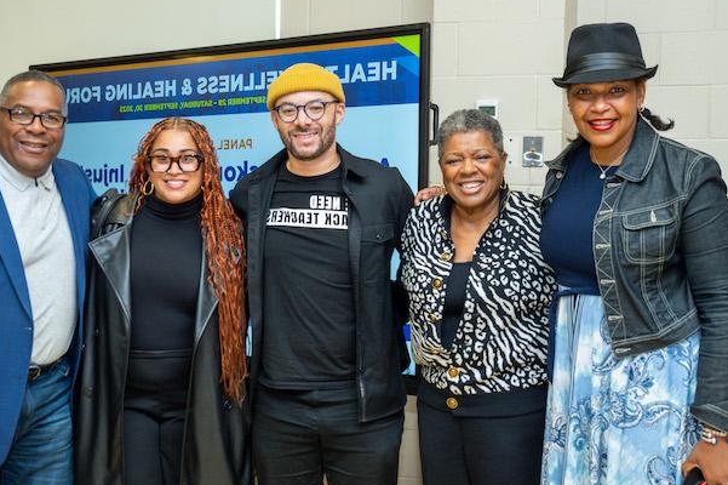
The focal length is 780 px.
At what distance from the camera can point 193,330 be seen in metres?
2.22

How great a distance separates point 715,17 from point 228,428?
2.58 m

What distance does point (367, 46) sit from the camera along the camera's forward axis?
3.25 meters

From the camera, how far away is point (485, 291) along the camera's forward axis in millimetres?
1976

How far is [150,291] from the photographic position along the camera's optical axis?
2.19 m

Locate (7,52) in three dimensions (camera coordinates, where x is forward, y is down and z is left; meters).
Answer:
(4.30, -1.05, 1.97)

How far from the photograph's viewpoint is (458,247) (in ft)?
6.84

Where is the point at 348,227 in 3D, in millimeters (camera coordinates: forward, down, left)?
(2231, -43, 45)

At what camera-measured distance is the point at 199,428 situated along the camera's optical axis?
217 centimetres

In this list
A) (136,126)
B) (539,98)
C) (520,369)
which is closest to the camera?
(520,369)

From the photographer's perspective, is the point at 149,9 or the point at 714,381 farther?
the point at 149,9

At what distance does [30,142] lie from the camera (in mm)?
2131

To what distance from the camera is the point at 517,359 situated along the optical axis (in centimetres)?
197

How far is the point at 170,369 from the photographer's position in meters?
2.18

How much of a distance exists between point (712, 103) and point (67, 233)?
2.61 meters

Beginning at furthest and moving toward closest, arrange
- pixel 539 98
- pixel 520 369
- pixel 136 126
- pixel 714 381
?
1. pixel 136 126
2. pixel 539 98
3. pixel 520 369
4. pixel 714 381

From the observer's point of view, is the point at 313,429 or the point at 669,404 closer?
the point at 669,404

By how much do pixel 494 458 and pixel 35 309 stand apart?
1.28 m

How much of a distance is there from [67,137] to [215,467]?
2.47 metres

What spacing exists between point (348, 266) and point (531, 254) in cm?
52

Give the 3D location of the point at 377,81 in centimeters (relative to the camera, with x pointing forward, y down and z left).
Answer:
(325, -66, -5)

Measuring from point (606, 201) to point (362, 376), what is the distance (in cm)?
83

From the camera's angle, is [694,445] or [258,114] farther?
[258,114]
